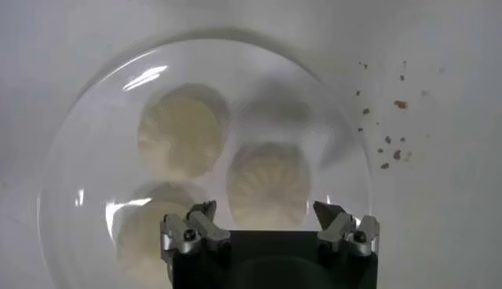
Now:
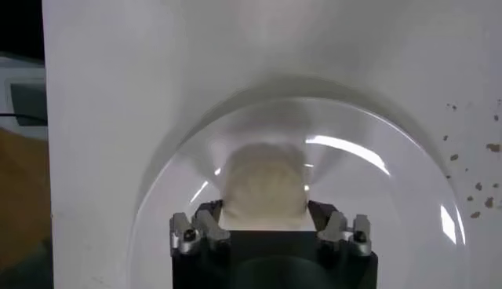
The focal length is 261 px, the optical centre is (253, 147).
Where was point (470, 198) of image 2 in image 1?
[380, 150]
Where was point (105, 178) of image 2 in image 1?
[26, 115]
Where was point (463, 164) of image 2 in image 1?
[374, 118]
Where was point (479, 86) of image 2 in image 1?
[387, 48]
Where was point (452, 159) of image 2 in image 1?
[364, 112]
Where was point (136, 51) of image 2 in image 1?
out of view
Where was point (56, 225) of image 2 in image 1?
out of view
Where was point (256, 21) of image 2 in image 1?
out of view
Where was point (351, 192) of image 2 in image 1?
[267, 138]
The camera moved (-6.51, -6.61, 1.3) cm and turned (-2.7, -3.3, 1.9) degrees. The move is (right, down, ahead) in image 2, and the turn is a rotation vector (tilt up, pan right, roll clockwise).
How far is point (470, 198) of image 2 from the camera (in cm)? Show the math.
In image 1: (380, 150)
Lens distortion: small
With the camera's turn undone = (380, 150) rotated by (2.7, 3.3, -1.9) degrees = (399, 133)
Shift in x = 399 - 470 = -71 px
Pixels from centre = 399 - 253 = 146 px
Depth = (focal length × move right - pixels from centre × move ahead) / shift = (261 × (-6.51) - 146 × 1.3) / (-71) = (-1699.11 - 189.8) / (-71) = -1888.91 / (-71) = 26.6 cm
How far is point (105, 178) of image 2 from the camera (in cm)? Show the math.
In image 1: (26, 115)
Lens distortion: small
With the camera's turn undone = (26, 115) rotated by (2.7, 3.3, -1.9) degrees = (49, 111)
Shift in y = 111 - 178 = -67 px
Pixels from centre = 111 - 147 = -36 px
Depth = (focal length × move down - pixels from centre × move ahead) / shift = (261 × (-6.61) - (-36) × 1.3) / (-67) = (-1725.21 - (-46.8)) / (-67) = -1678.41 / (-67) = 25.1 cm
